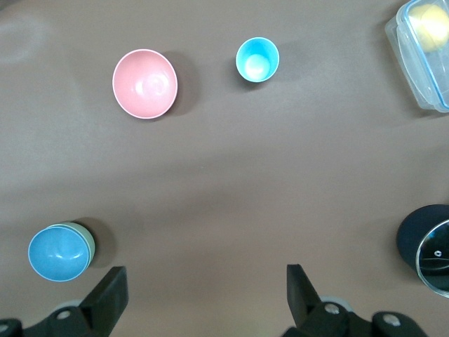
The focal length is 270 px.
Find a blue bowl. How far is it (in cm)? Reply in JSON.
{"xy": [59, 253], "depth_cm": 66.4}
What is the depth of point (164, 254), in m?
0.67
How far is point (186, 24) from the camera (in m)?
0.56
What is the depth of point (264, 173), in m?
0.60
